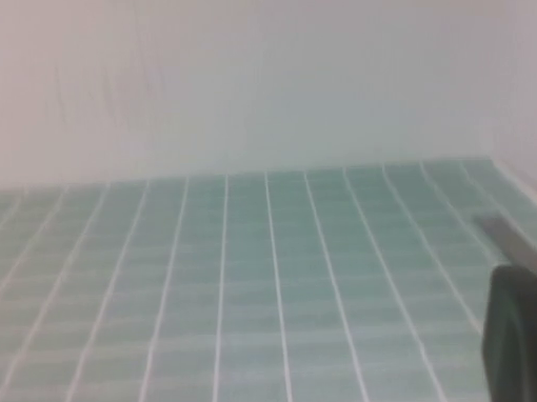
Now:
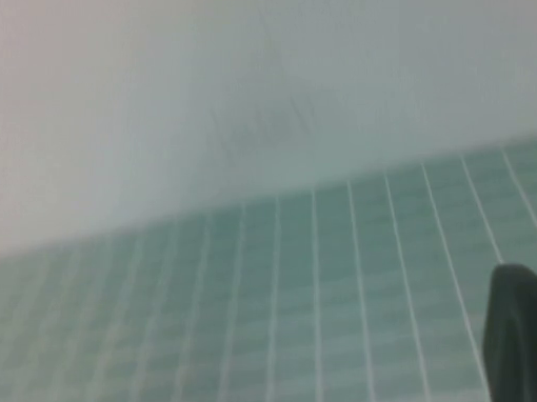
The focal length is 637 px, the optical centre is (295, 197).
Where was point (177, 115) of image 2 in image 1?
[13, 48]
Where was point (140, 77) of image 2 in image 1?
out of view
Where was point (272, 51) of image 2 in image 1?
out of view
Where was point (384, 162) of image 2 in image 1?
[223, 152]
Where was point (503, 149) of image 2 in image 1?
[339, 165]
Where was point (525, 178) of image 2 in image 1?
[355, 181]
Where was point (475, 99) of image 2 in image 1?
[318, 100]
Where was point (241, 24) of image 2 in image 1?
out of view
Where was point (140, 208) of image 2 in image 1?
out of view
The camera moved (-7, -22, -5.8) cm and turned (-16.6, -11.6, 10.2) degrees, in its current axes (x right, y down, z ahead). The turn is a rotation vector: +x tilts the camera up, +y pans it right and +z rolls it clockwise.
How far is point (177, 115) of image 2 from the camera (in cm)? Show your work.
In image 1: (13, 48)
Lens distortion: small
Corrected for the turn = (13, 48) rotated by (16.6, 11.6, -10.2) degrees = (97, -101)
Disparity in y = -101 - 115 = -216 px
Pixels from centre = -101 - 197 = -298 px
Depth = (focal length * move down - pixels from centre * move ahead) / disparity = (637 * (-22) - (-298) * (-5.8)) / (-216) = (-14014 - 1728.4) / (-216) = -15742.4 / (-216) = 72.9 cm
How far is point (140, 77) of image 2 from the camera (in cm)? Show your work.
In image 1: out of view, so can't triangulate
Depth: about 70.3 cm
